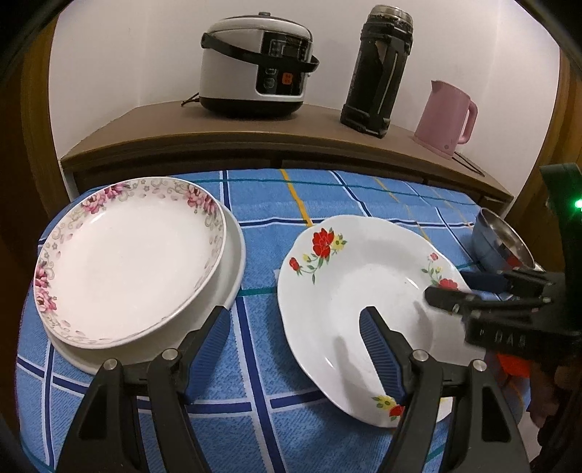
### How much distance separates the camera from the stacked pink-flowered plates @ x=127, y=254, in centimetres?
15.4 centimetres

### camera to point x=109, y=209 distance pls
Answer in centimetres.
16.7 centimetres

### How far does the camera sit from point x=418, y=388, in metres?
0.055 metres

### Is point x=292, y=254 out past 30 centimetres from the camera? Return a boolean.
false

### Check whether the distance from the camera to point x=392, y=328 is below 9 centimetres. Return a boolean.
false

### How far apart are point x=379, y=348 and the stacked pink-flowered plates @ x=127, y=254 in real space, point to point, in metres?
0.197 metres

